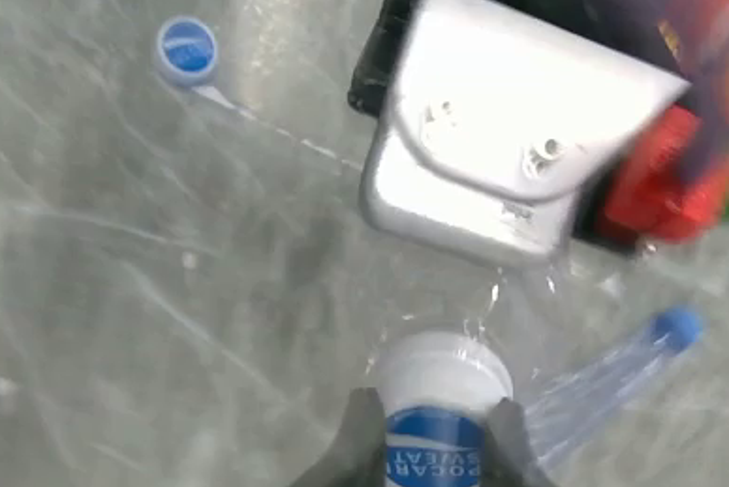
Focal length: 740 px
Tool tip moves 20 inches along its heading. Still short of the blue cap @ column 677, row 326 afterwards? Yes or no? No.
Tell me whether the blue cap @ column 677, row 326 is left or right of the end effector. Right.
